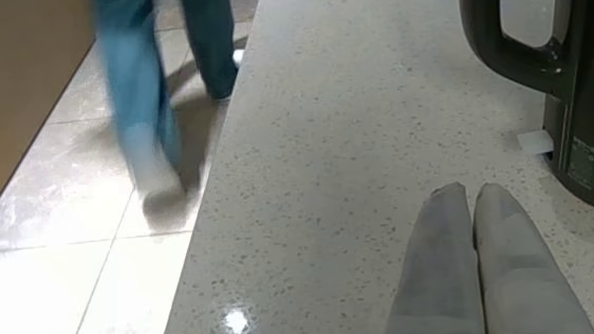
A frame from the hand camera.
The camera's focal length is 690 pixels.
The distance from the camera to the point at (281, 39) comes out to 66.6 cm.
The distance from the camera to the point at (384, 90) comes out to 56.1 cm.
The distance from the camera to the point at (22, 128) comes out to 245.2 cm.
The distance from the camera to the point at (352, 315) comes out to 37.1 cm.
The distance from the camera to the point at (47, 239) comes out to 200.7 cm.
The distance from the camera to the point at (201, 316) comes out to 39.4 cm.
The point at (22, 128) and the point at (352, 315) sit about 227.7 cm from each other.
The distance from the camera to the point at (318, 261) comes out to 41.1 cm.
